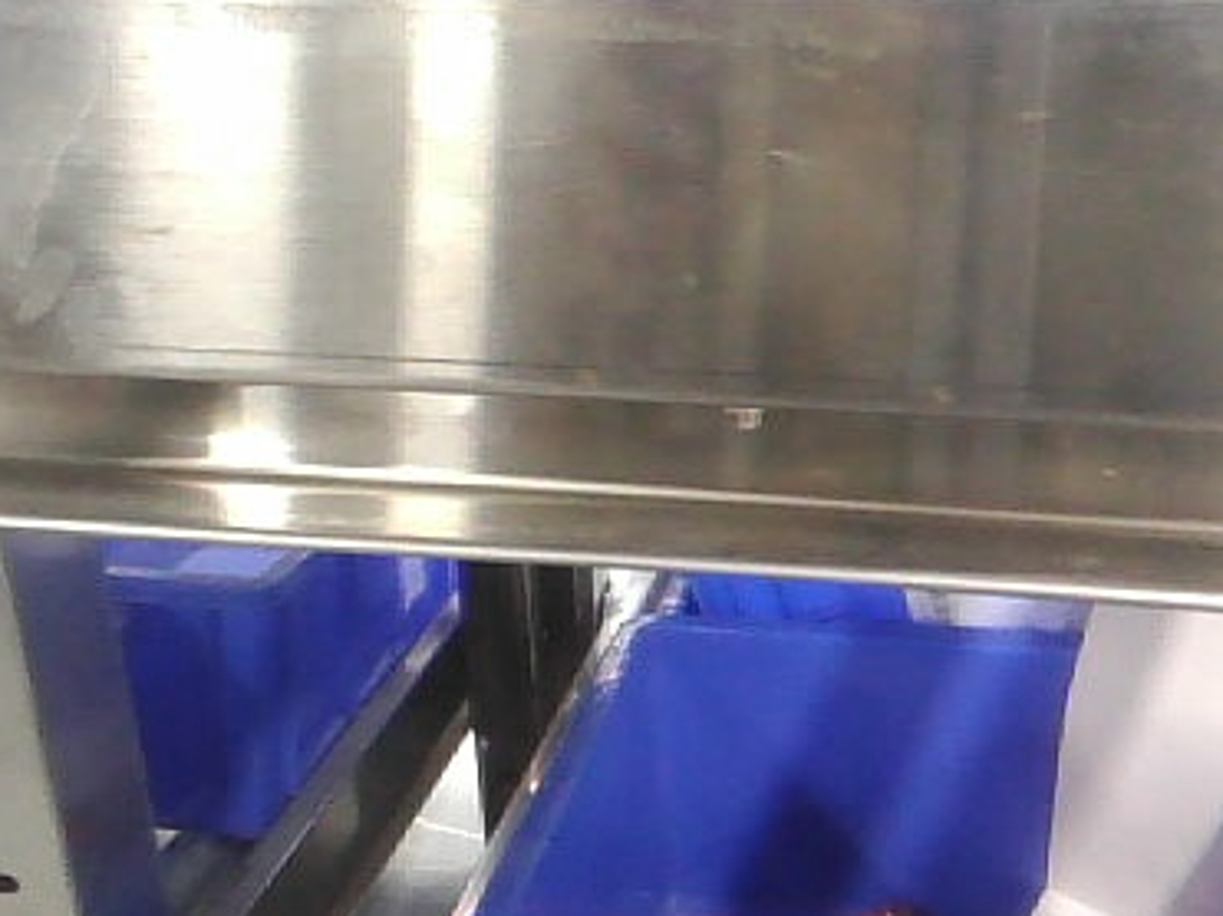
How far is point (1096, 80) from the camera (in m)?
0.245
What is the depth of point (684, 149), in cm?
25.7
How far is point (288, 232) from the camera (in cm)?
26.9
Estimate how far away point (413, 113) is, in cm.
26.1
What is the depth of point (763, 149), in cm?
25.6
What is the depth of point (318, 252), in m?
0.269
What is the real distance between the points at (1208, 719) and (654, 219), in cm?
62.9
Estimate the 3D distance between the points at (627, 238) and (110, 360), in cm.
9.5
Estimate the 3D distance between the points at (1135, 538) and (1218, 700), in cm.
55.3
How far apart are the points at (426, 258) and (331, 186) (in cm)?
1.9
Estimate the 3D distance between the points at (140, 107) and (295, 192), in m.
0.029
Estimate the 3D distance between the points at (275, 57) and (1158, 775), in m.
0.682
